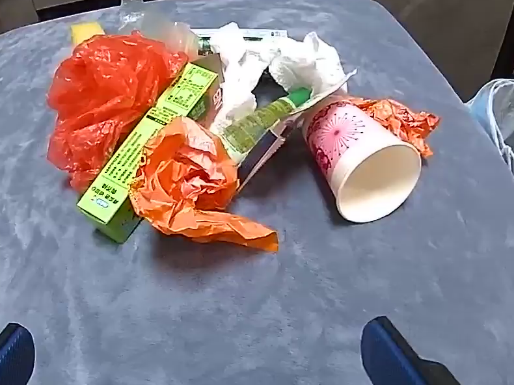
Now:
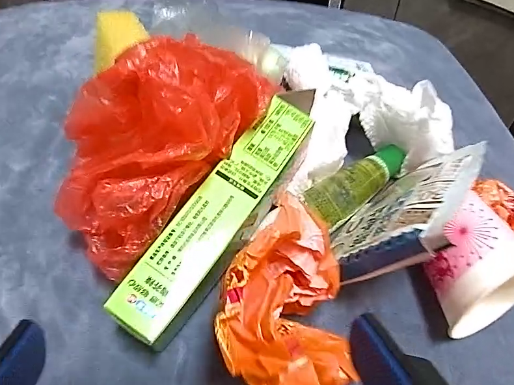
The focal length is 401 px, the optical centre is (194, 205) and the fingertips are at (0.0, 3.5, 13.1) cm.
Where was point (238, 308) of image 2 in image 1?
[142, 178]
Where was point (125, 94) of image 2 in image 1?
[79, 73]
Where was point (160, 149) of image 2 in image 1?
[103, 103]
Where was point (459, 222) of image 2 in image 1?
[334, 126]
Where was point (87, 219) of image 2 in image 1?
[68, 160]
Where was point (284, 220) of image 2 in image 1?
[172, 127]
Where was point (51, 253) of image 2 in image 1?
[49, 194]
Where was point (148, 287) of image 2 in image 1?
[103, 190]
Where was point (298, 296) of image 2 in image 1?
[205, 188]
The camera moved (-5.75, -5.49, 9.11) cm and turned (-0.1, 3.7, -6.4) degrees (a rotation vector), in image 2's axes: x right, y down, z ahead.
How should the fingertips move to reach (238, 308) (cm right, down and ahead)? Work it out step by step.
In image 1: (142, 178)
Lens distortion: small
Without the rotation = (142, 178) rotated by (0.1, -3.7, 6.4) degrees = (119, 170)
Parallax in y = 170 - 308 = -138 px
Pixels from centre = 170 - 205 = -35 px
Depth = (focal length · move down - pixels from centre · move ahead) / parallax = (401 · (-5.49) - (-35) · 9.11) / (-138) = (-2201.49 - (-318.85)) / (-138) = -1882.64 / (-138) = 13.6 cm
Right of the camera = (x - centre x) · depth / focal length = (238 - 194) · 13.6 / 401 = 1.5 cm
Down from the camera = (y - centre y) · depth / focal length = (308 - 205) · 13.6 / 401 = 3.5 cm
From the fingertips = (right, down, depth) - fingertips = (1.5, 3.5, 13.6) - (0.0, 3.5, 13.1) = (1.5, 0.0, 0.5) cm
Between the fingers? yes
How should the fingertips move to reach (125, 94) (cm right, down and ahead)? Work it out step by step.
In image 1: (79, 73)
Lens distortion: too large to triangulate
Depth by eye ≈ 16.4 cm
Right of the camera ≈ -2.9 cm
Down from the camera ≈ -4.7 cm
From the fingertips = (right, down, depth) - fingertips = (-2.9, -4.7, 16.4) - (0.0, 3.5, 13.1) = (-2.9, -8.2, 3.3) cm
Between the fingers? no
